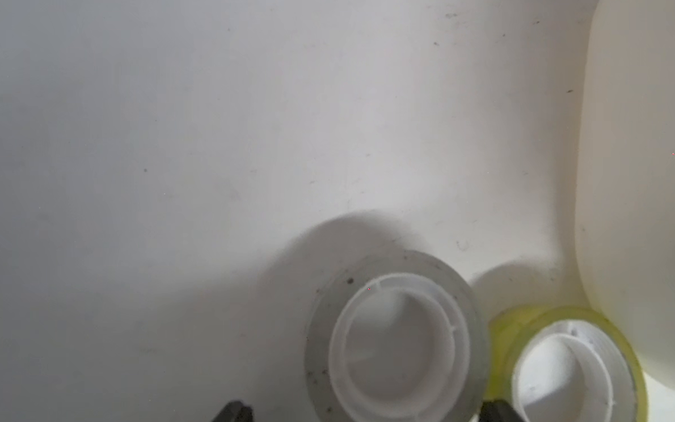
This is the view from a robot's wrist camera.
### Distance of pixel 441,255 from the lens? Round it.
roughly 12 centimetres

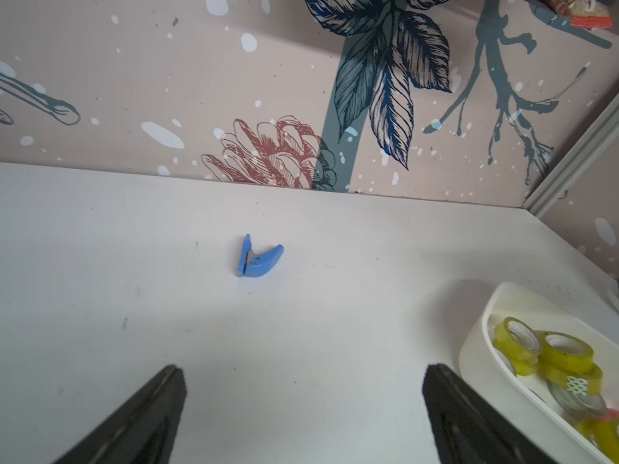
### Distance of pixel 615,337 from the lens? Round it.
roughly 42 centimetres

